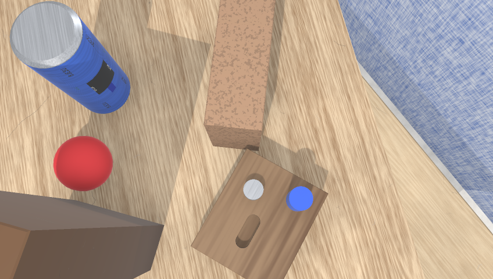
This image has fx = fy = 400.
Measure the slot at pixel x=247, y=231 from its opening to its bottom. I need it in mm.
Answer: approximately 9 mm
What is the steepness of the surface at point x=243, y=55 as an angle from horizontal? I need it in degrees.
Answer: approximately 0°
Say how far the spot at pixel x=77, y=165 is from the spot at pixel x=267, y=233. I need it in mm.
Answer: approximately 178 mm
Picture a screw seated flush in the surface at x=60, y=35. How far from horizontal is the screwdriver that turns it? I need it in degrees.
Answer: approximately 90°
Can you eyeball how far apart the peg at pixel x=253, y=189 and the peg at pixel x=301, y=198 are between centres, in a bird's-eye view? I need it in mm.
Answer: approximately 41 mm
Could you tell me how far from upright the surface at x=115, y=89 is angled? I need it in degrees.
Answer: approximately 0°
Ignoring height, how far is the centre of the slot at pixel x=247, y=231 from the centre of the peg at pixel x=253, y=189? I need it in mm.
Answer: approximately 37 mm
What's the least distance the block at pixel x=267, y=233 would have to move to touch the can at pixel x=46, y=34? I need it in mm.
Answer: approximately 135 mm
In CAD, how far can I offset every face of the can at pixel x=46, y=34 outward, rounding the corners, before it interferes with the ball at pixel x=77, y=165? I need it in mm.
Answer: approximately 28 mm
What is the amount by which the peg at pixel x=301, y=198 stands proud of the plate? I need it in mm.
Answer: approximately 27 mm
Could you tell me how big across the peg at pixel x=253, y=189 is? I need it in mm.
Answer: approximately 18 mm
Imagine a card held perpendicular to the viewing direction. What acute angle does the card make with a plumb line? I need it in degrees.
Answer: approximately 78°
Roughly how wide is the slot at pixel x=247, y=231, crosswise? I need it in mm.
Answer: approximately 13 mm
